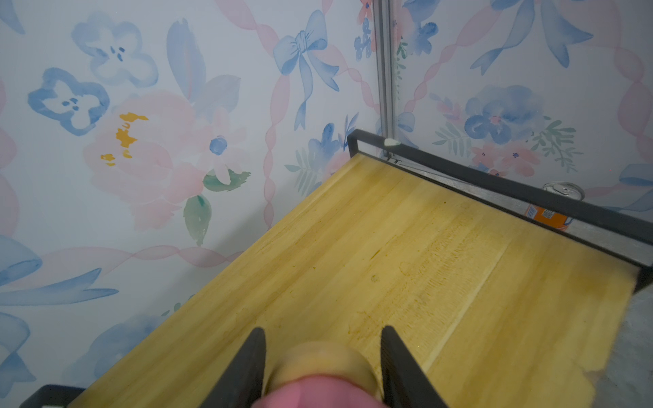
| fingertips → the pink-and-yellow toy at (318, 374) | 0.016 m |
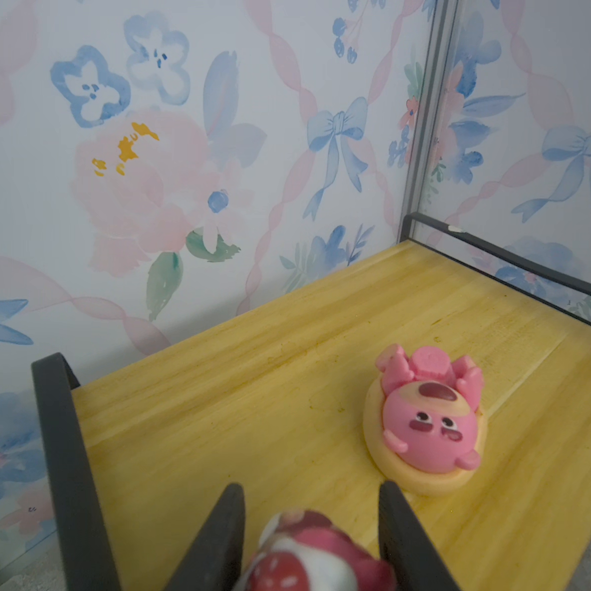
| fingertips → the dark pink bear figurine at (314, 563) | 0.026 m |
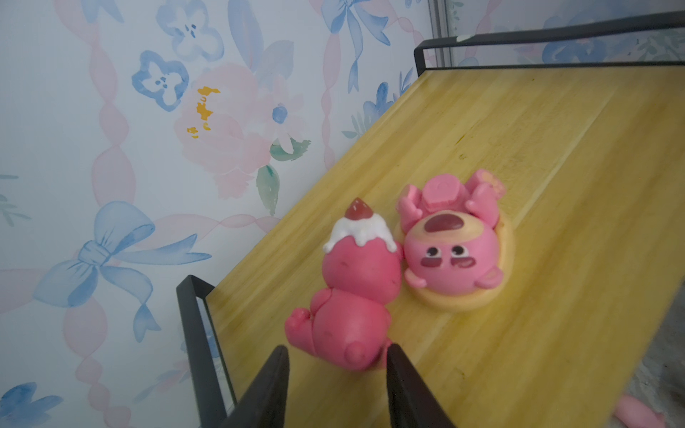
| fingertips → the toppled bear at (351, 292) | 0.024 m |
